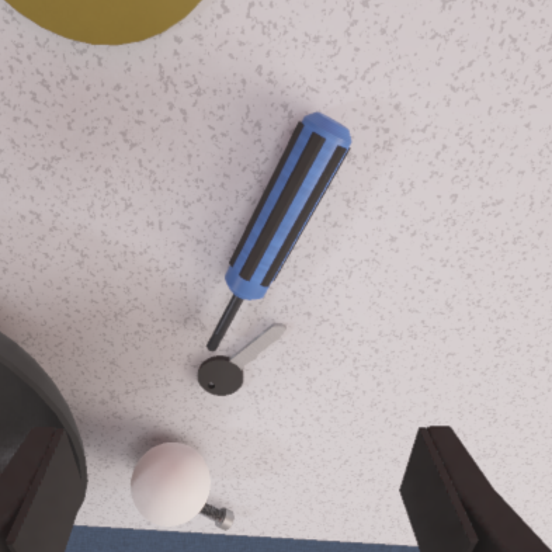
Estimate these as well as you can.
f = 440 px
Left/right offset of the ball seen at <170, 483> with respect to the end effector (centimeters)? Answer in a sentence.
The sideways correction needed to align the end effector with the ball seen at <170, 483> is 3.6 cm to the left.
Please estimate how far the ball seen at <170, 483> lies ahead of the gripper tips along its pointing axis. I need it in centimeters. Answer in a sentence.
The forward offset of the ball seen at <170, 483> from the gripper's fingertips along the approach axis is 7.3 cm.
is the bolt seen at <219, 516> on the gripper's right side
No.
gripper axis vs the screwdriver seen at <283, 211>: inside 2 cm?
No.
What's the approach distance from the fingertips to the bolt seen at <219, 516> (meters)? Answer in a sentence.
The remaining forward travel before the fingers are even with the bolt seen at <219, 516> is 0.099 m.
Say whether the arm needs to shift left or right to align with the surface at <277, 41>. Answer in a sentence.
With respect to the fingers, the surface at <277, 41> is located on the right.
